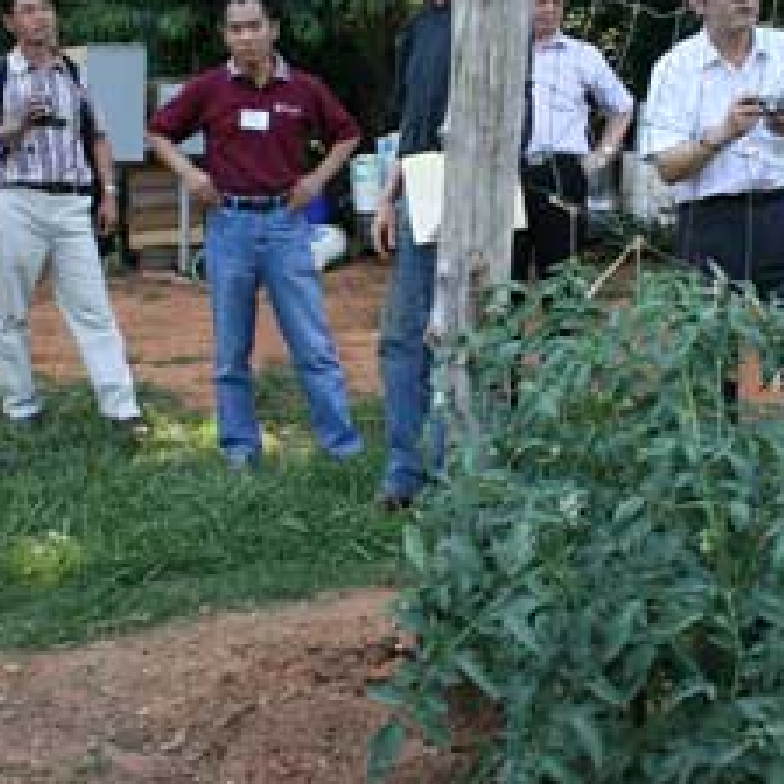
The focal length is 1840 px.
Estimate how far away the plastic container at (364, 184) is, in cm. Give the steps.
Edges: (364, 152), (368, 215)
Actual span ≈ 39.0 cm
Span in the image = √((368 - 364)² + (215 - 152)²) = 63 px
Depth = focal length · actual span / span in the image = 1840 · 39.0 / 63 = 1139.0 cm
